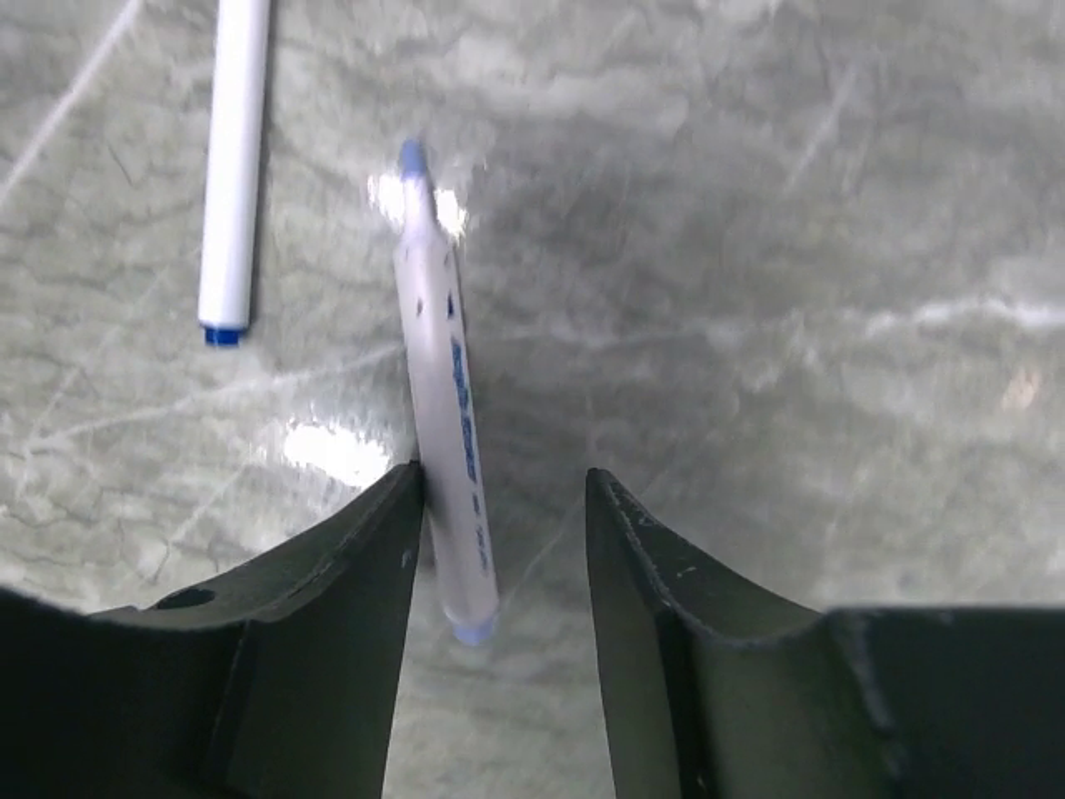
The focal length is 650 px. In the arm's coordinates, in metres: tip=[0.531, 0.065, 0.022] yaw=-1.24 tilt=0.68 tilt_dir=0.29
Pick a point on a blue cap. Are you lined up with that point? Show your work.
Blue cap: at (411, 153)
Spot straight below the gripper: (504, 476)
Offset right in the image ~ -0.019 m
Offset up in the image ~ 0.071 m
Image right, in the arm's axes = (cos(yaw), sin(yaw)) = (cos(-1.24), sin(-1.24)) = (0.325, -0.946)
Image up, in the arm's axes = (-sin(yaw), cos(yaw)) = (0.946, 0.325)
Move = offset right * image right + offset up * image up = -0.019 * (0.325, -0.946) + 0.071 * (0.946, 0.325) = (0.061, 0.041) m
Target = tip + move = (0.531, 0.065) + (0.061, 0.041) = (0.592, 0.106) m
Distance to move = sqrt(0.061**2 + 0.041**2) = 0.073 m
Lined up (within 0.02 m)? 0.073 >= 0.02, so no
